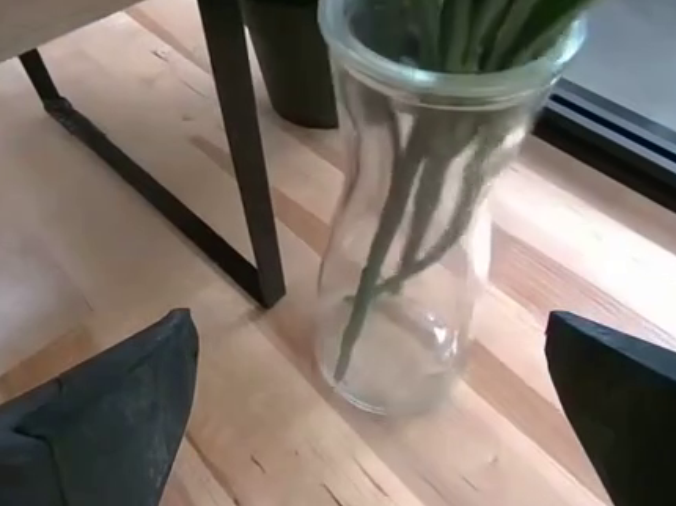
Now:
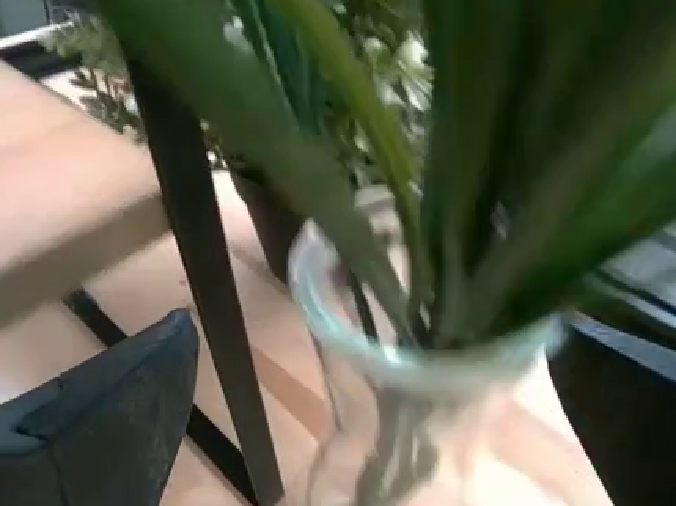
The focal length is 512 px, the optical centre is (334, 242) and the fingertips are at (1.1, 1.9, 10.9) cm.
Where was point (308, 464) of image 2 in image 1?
[312, 274]
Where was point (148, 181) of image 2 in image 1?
out of view
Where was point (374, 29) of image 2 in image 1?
out of view
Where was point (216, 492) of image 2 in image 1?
[223, 292]
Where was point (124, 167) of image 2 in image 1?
out of view
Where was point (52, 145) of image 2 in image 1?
out of view
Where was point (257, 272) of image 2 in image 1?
[263, 112]
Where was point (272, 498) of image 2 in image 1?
[276, 297]
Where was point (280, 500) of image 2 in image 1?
[282, 298]
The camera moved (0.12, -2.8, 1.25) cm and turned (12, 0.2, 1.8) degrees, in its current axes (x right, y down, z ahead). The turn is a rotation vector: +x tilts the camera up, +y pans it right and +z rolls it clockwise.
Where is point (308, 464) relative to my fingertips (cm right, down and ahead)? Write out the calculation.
Same point in image 1: (312, 274)
Lens distortion: small
With the camera's turn undone = (312, 274) rotated by (-12, -0.2, -1.8) degrees = (312, 385)
Parallax in y = 385 - 464 = -79 px
Pixels from centre = 385 - 242 = 143 px
Depth = (focal length * move down - pixels from centre * move ahead) / parallax = (512 * (-2.8) - 143 * 1.25) / (-79) = (-1433.6 - 178.75) / (-79) = -1612.35 / (-79) = 20.4 cm
Right of the camera = (x - centre x) * depth / focal length = (308 - 334) * 20.4 / 512 = -1.0 cm
Down from the camera = (y - centre y) * depth / focal length = (464 - 242) * 20.4 / 512 = 8.8 cm
Offset = (right, down, depth) - fingertips = (-1.0, 8.8, 20.4) - (1.1, 1.9, 10.9) = (-2.1, 6.9, 9.5) cm
Is that point where the fingertips would close? no
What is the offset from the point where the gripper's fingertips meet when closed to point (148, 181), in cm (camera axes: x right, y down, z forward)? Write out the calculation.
Same point in image 1: out of view, so can't triangulate
Depth by eye ~ 10.0 cm
Right of the camera = (x - centre x) * depth / focal length = (148 - 334) * 10.0 / 512 = -3.6 cm
Down from the camera = (y - centre y) * depth / focal length = (181 - 242) * 10.0 / 512 = -1.2 cm
Offset = (right, down, depth) - fingertips = (-3.6, -1.2, 10.0) - (1.1, 1.9, 10.9) = (-4.7, -3.1, -0.9) cm
Is that point where the fingertips would close? no
